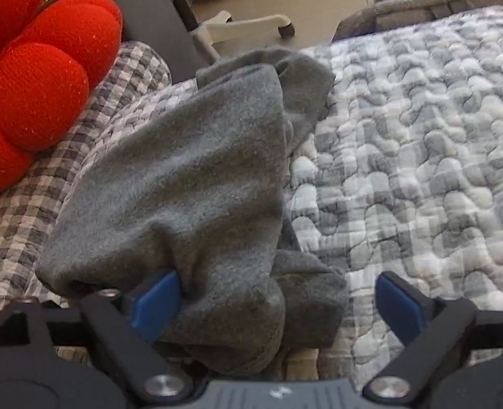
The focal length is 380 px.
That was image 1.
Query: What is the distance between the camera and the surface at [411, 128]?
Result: about 240 millimetres
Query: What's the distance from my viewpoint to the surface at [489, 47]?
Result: about 254 millimetres
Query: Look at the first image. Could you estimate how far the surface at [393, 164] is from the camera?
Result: about 230 millimetres
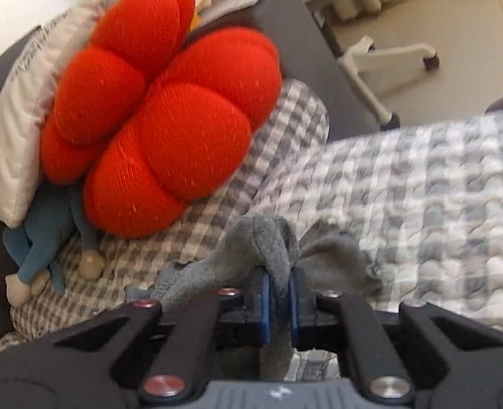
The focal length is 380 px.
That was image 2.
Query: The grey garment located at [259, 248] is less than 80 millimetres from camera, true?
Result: no
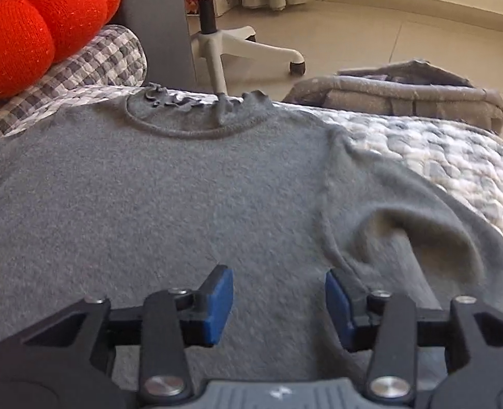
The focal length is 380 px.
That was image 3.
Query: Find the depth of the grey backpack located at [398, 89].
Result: about 365 millimetres
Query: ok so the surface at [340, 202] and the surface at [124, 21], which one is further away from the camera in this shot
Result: the surface at [124, 21]
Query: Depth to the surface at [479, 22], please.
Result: about 1529 millimetres
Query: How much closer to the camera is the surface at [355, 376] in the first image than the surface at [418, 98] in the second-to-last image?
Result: 873 millimetres
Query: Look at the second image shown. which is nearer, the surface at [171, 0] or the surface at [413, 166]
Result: the surface at [413, 166]
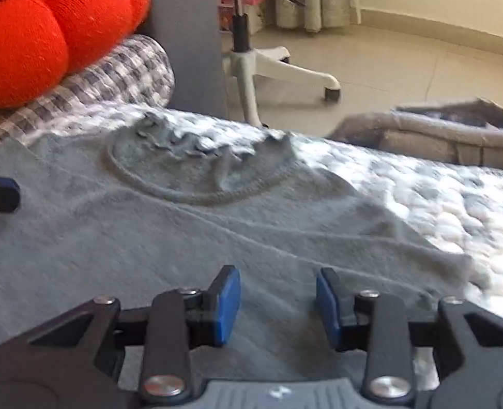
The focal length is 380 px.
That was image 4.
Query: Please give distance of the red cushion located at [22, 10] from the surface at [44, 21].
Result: about 36 millimetres
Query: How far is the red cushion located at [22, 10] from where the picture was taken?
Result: about 336 millimetres
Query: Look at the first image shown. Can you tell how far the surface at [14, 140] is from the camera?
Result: about 388 millimetres
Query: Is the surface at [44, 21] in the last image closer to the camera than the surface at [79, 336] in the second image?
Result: no
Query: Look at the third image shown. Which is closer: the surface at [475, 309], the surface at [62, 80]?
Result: the surface at [475, 309]
